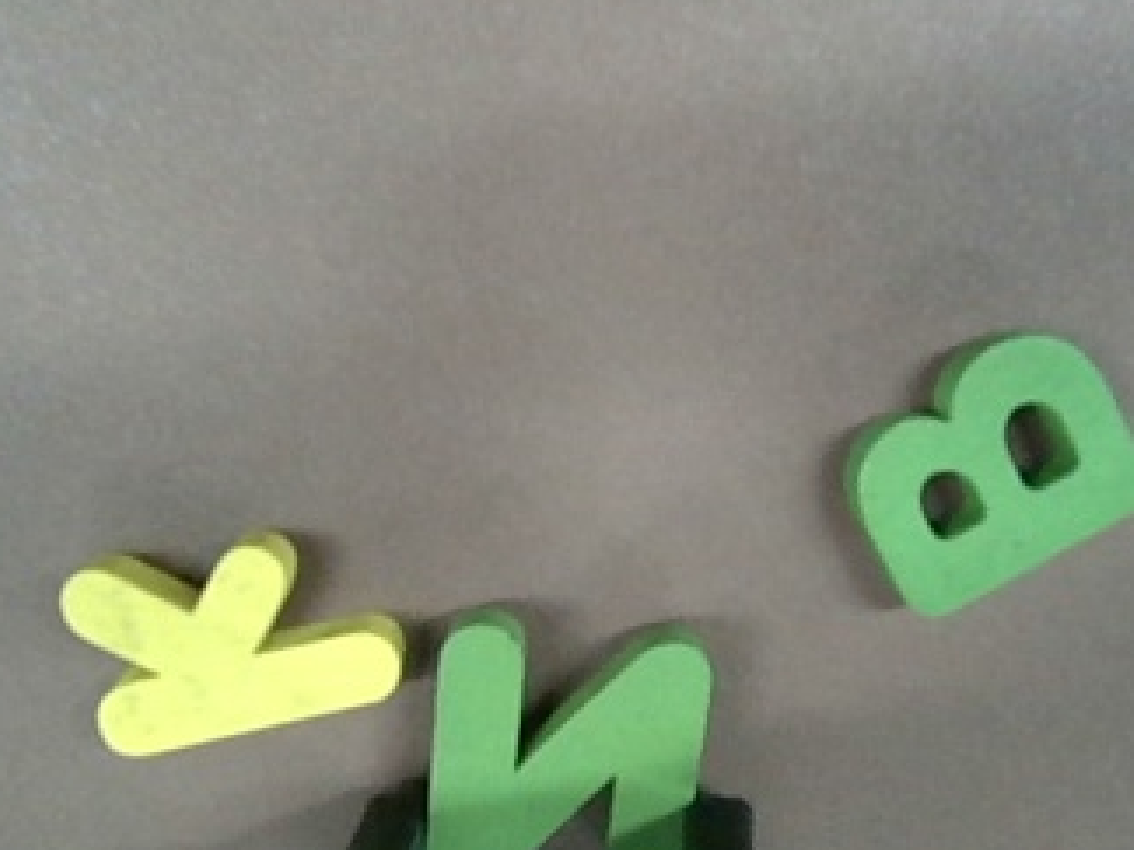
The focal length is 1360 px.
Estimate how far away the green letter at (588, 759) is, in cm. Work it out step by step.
Physical size: about 2.9 cm
Endpoints: (432, 748), (697, 768)
Apparent size = sqrt((697 - 432)^2 + (768 - 748)^2) = 266 px
Depth = focal length * physical size / apparent size = 1360 * 2.9 / 266 = 14.8 cm
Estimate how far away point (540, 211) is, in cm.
15.0
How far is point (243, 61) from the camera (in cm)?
14.6
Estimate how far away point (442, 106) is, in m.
0.148
